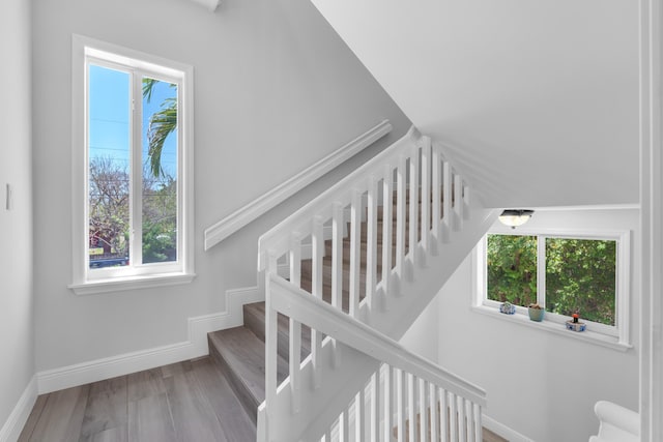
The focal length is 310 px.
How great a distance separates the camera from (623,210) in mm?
2660

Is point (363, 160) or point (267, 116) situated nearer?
point (267, 116)

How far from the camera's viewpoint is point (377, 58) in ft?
5.08

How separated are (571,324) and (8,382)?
4.09 meters

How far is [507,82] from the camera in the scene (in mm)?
1265

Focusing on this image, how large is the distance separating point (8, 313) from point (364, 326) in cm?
164

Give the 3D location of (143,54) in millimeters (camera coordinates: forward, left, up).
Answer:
(2125, 1287, 1141)

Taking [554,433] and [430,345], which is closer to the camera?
[554,433]

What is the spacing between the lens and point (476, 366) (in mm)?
3693

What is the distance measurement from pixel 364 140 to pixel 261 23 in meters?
1.37

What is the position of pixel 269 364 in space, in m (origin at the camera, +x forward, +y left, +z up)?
(1.10, 0.22, -0.51)

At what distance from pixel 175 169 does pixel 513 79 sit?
218 cm

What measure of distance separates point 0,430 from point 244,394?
1027 millimetres

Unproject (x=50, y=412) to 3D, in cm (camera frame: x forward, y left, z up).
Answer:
(165, 149, -102)

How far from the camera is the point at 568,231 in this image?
300cm

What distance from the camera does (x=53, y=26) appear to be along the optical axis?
1.85m

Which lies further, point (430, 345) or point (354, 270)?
point (430, 345)

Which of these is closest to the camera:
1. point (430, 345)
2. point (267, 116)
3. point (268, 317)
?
point (268, 317)

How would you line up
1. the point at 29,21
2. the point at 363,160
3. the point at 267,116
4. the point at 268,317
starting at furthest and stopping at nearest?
the point at 363,160 > the point at 267,116 > the point at 29,21 > the point at 268,317

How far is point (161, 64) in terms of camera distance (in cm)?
218

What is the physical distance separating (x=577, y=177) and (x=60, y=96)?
9.52 ft

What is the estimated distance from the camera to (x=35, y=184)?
5.90ft

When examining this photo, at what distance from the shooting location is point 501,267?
3660 millimetres
